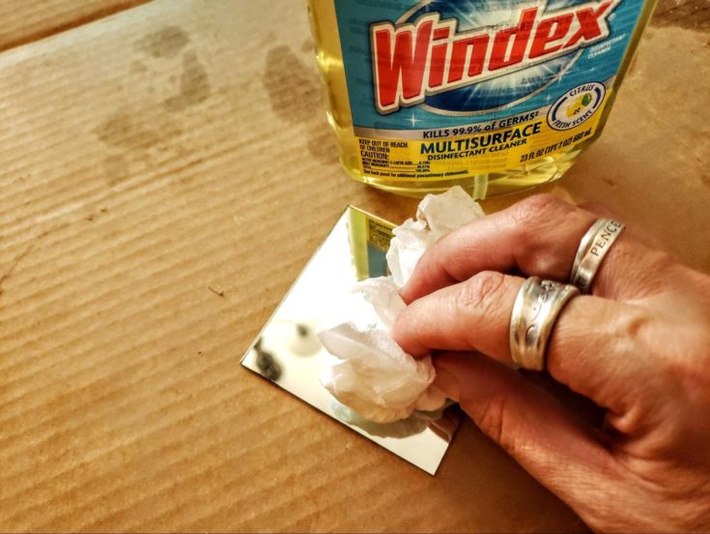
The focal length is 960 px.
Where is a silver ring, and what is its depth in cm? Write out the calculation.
Location: (536, 319)
Edges: (520, 366), (550, 281)
Span in pixels = √((550 - 520)² + (366 - 281)²) = 90 px
Physical span ≈ 2.4 cm
Depth = focal length × physical span / span in pixels = 960 × 2.4 / 90 = 25.6 cm
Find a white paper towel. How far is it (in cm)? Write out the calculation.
Location: (372, 343)
Edges: (360, 415), (455, 187)
Span in pixels = √((455 - 360)² + (415 - 187)²) = 247 px
Physical span ≈ 7.6 cm
Depth = focal length × physical span / span in pixels = 960 × 7.6 / 247 = 29.5 cm
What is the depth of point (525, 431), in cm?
27.5
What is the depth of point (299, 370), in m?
0.32
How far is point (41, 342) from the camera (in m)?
0.33
